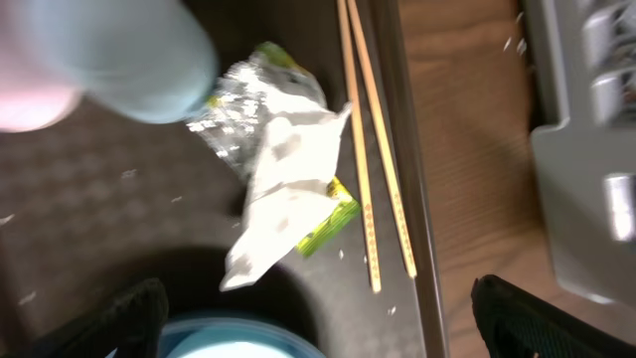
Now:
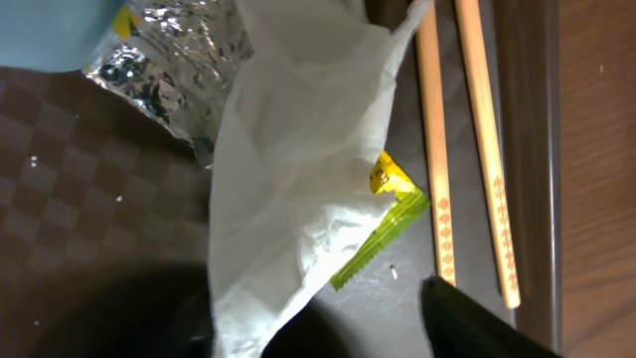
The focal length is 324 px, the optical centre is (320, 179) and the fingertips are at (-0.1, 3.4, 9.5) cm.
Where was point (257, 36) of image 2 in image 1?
[274, 110]
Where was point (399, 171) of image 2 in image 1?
[343, 188]
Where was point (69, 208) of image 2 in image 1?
[143, 205]
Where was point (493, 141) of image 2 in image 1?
[392, 172]
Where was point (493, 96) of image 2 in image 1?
[390, 149]
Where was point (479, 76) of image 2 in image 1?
[382, 137]
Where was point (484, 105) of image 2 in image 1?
[386, 152]
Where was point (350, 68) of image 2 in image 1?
[319, 131]
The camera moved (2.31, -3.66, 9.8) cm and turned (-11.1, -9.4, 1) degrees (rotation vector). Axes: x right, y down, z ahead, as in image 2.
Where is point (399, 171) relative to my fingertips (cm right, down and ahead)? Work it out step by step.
Same point in image 1: (343, 188)
Lens distortion: small
Corrected for the turn = (343, 188) rotated by (11.1, 9.4, -1) degrees = (398, 123)
Parallax in y = 123 - 171 = -48 px
Pixels from centre = 123 - 179 = -56 px
Depth = (focal length · move down - pixels from centre · move ahead) / parallax = (324 · (-3.66) - (-56) · 9.8) / (-48) = (-1185.84 - (-548.8)) / (-48) = -637.04 / (-48) = 13.3 cm
Right of the camera = (x - centre x) · depth / focal length = (399 - 320) · 13.3 / 324 = 3.2 cm
Down from the camera = (y - centre y) · depth / focal length = (171 - 179) · 13.3 / 324 = -0.3 cm
From the fingertips = (right, down, depth) - fingertips = (3.2, -0.3, 13.3) - (-0.1, 3.4, 9.5) = (3.3, -3.7, 3.8) cm
Between the fingers? no
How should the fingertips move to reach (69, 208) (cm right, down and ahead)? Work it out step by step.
Same point in image 1: (143, 205)
Lens distortion: small
Corrected for the turn = (143, 205) rotated by (11.1, 9.4, -1) degrees = (207, 145)
Parallax in x = 207 - 69 = 138 px
Pixels from centre = 207 - 320 = -113 px
Depth = (focal length · move right - pixels from centre · move ahead) / parallax = (324 · 2.31 - (-113) · 9.8) / 138 = (748.44 - (-1107.4)) / 138 = 1855.84 / 138 = 13.4 cm
Right of the camera = (x - centre x) · depth / focal length = (69 - 320) · 13.4 / 324 = -10.4 cm
Down from the camera = (y - centre y) · depth / focal length = (208 - 179) · 13.4 / 324 = 1.2 cm
From the fingertips = (right, down, depth) - fingertips = (-10.4, 1.2, 13.4) - (-0.1, 3.4, 9.5) = (-10.3, -2.2, 3.9) cm
Between the fingers? no
